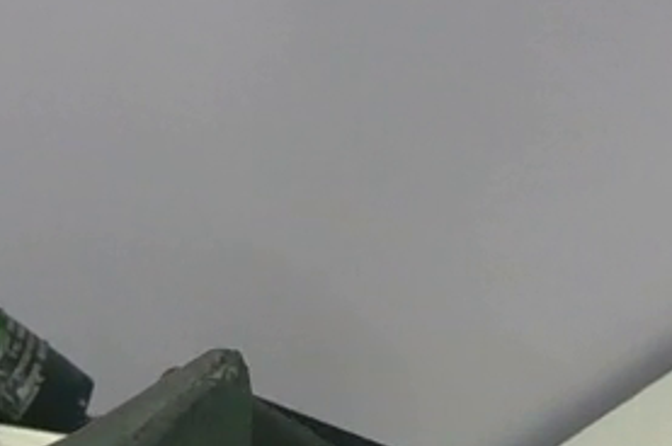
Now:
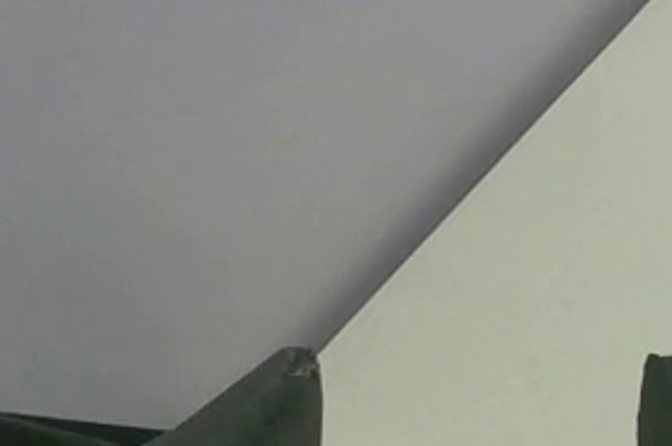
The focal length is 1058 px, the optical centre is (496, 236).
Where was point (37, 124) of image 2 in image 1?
[350, 224]
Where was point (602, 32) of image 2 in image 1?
out of view
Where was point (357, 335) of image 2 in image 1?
out of view
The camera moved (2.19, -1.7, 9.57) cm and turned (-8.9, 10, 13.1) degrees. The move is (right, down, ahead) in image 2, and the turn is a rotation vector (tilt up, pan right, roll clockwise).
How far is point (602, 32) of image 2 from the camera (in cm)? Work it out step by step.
In image 1: out of view, so can't triangulate
Estimated depth ≈ 79.6 cm
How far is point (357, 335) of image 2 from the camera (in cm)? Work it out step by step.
In image 1: out of view, so can't triangulate
Estimated depth ≈ 74.7 cm
